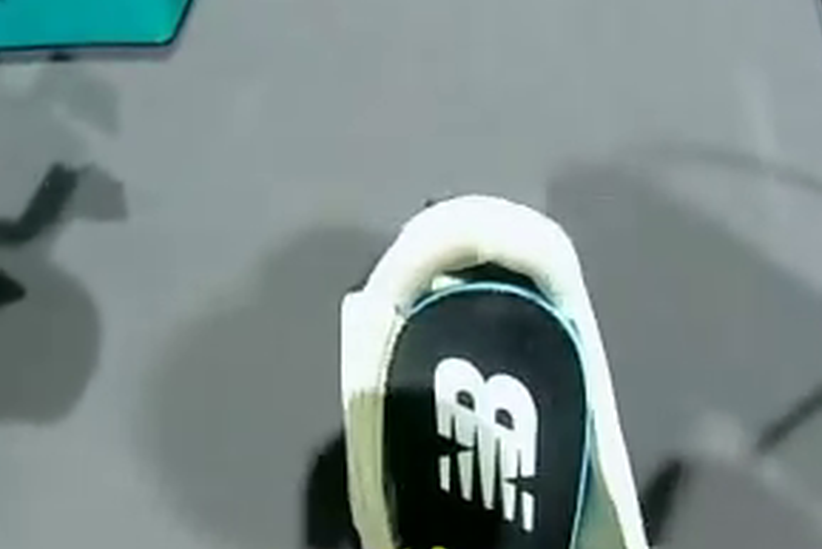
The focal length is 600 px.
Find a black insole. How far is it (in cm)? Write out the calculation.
Pixel: (482, 385)
Endpoints: (385, 430), (583, 448)
Size in the image = √((583 − 385)² + (448 − 430)²) = 199 px
True size ≈ 5.7 cm
Depth = focal length × true size ÷ size in the image = 600 × 5.7 ÷ 199 = 17.2 cm
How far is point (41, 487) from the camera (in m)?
0.229
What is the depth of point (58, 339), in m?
0.241
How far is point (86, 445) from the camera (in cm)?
23.4
